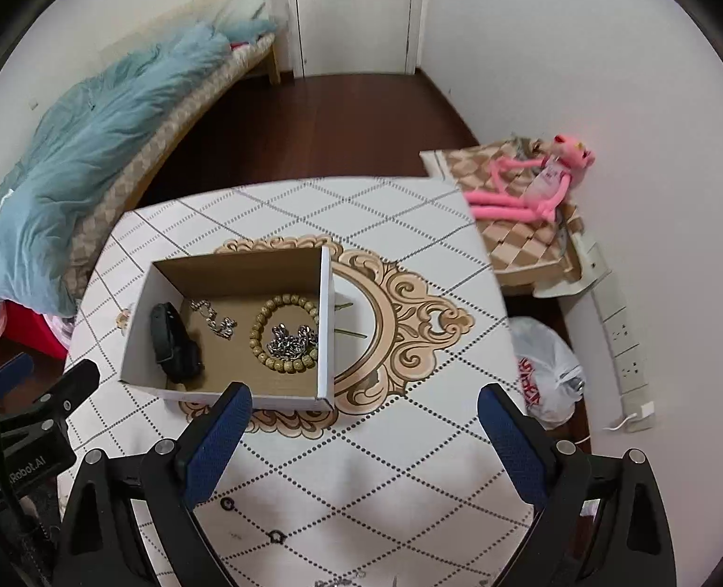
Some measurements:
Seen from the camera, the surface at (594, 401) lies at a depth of 49.9 centimeters.
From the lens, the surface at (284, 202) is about 35.1 centimeters away.
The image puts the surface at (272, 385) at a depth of 23.6 centimeters.
